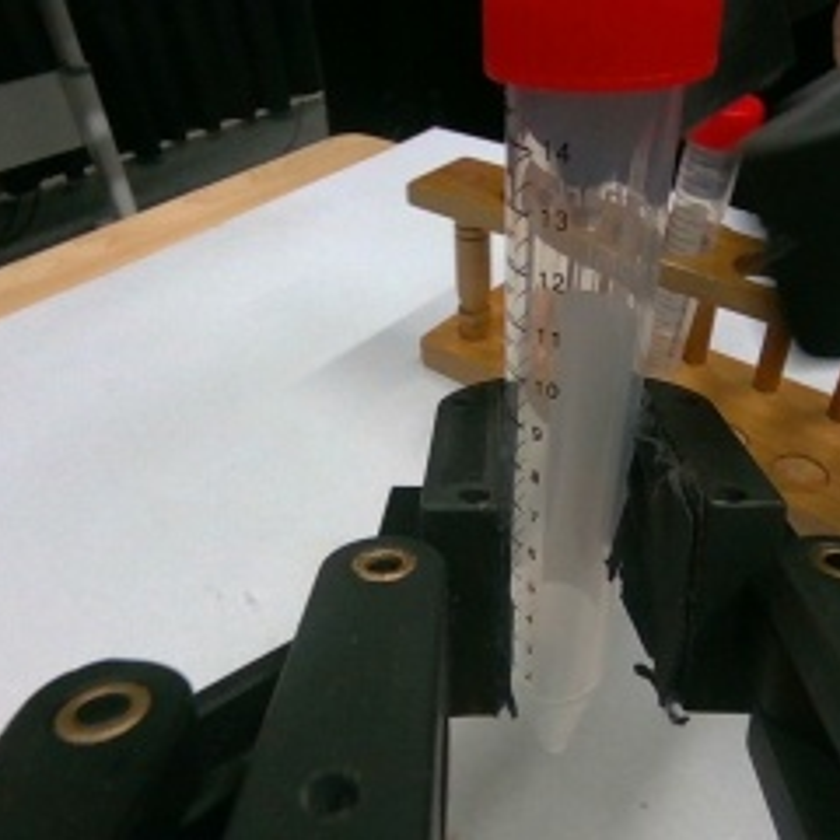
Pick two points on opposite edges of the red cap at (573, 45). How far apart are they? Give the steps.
True size ≈ 1.8 cm
Endpoints: (484, 45), (719, 45)
Size in pixels = 719 - 484 = 235 px
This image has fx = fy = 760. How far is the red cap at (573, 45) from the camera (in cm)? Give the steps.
Distance from the camera = focal length × true size / size in pixels = 760 × 1.8 / 235 = 5.8 cm
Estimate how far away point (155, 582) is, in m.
0.251
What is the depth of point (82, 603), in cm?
24.5
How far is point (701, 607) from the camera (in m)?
0.074
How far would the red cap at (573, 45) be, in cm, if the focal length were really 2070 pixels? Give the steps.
Distance from the camera = focal length × true size / size in pixels = 2070 × 1.8 / 235 = 15.9 cm
